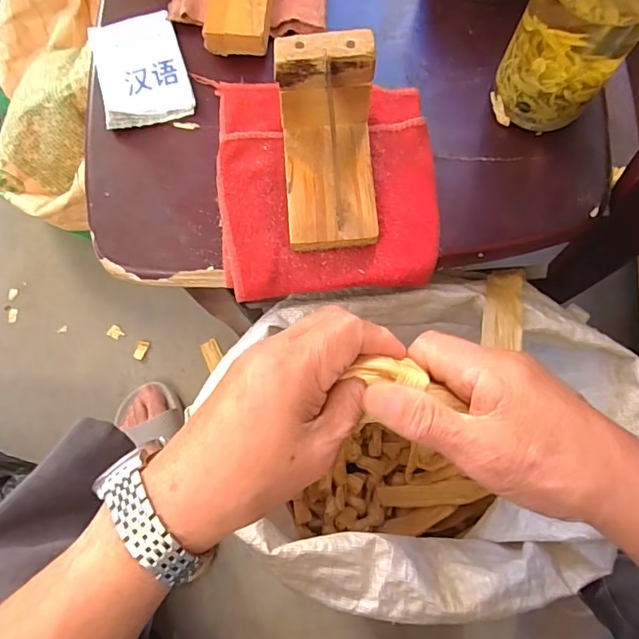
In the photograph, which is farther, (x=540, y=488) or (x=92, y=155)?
(x=92, y=155)

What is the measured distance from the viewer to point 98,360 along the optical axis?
0.781 meters

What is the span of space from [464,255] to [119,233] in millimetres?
249

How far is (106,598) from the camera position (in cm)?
20.0

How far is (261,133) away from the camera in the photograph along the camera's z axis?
1.176 ft

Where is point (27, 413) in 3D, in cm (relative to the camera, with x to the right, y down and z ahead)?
(-46.3, 15.0, 76.6)

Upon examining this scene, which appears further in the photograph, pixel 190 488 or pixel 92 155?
pixel 92 155

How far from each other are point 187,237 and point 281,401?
18.2 cm

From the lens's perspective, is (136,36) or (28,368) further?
(28,368)

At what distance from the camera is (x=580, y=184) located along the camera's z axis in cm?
34.8

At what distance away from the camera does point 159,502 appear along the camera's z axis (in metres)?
0.212

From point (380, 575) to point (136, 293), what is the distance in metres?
0.590

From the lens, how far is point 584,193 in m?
0.348

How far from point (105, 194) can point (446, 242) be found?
25.1 cm

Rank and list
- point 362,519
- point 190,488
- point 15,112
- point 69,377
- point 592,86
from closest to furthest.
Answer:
point 190,488
point 592,86
point 362,519
point 15,112
point 69,377

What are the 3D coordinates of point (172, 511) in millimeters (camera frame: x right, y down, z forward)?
(-64, 83, 210)

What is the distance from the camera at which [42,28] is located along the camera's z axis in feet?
2.517

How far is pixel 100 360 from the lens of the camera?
30.77 inches

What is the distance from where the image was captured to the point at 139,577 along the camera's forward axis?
204mm

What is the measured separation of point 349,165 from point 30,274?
713 mm

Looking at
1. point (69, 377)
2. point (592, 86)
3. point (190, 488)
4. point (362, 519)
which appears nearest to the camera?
point (190, 488)

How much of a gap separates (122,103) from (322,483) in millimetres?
404

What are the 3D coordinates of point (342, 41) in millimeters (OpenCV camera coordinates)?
(14, -163, 284)
